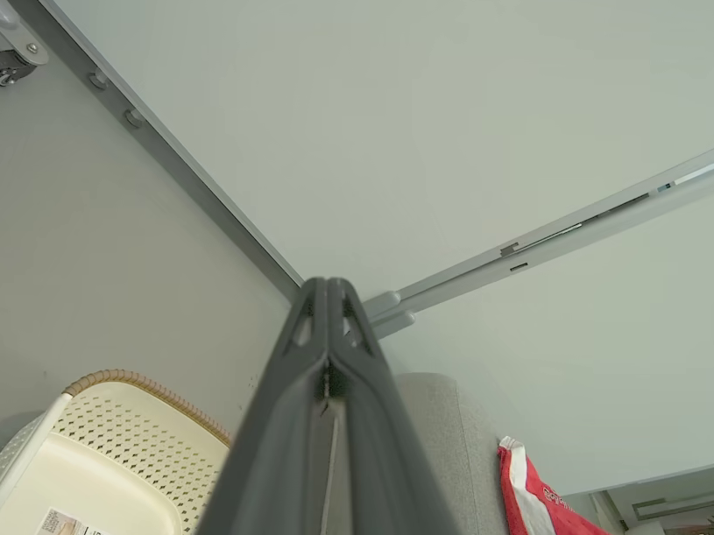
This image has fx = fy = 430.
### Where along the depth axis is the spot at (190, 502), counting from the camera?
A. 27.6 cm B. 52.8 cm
B

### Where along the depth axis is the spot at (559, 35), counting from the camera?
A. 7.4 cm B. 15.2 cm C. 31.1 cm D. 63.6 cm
D

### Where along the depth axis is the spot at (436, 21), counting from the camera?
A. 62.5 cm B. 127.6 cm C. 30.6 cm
A

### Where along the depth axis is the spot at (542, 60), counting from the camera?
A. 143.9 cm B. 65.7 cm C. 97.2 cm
B

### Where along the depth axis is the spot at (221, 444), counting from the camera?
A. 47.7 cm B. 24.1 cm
A

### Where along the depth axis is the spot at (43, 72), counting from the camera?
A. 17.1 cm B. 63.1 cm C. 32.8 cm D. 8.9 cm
B

